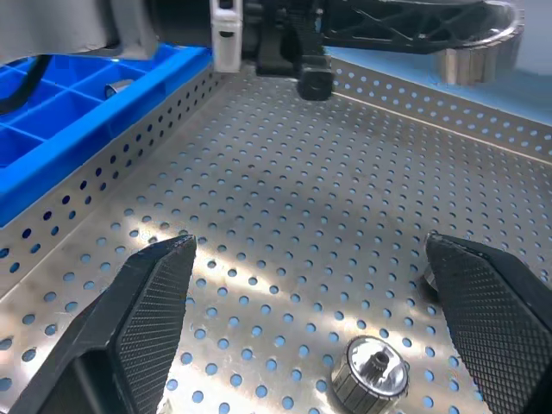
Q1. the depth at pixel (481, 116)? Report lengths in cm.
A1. 41.4 cm.

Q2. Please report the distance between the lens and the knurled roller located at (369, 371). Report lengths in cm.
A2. 18.5 cm.

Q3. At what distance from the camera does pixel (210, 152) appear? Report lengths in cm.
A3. 33.0 cm.

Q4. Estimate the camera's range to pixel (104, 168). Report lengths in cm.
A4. 25.7 cm.

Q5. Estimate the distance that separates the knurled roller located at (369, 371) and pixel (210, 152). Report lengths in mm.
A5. 232 mm.

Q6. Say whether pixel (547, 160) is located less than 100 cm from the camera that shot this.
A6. Yep.

